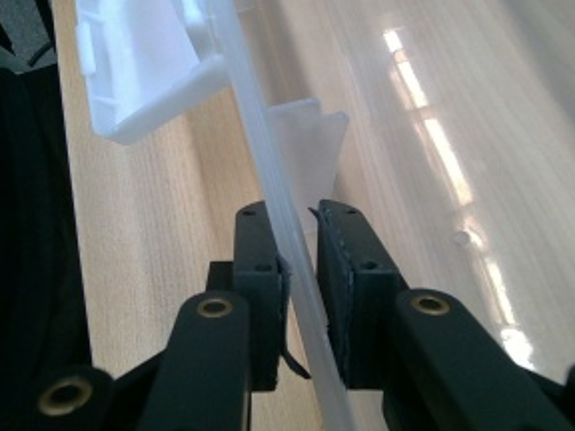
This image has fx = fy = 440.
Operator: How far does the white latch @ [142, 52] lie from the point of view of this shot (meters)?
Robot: 0.129 m
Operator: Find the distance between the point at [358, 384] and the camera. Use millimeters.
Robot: 80 mm
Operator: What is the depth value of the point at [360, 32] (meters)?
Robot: 0.214 m
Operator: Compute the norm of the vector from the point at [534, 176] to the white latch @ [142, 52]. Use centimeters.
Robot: 16.4 cm
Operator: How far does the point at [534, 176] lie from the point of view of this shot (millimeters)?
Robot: 190 mm
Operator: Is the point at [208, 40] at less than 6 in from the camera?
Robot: yep
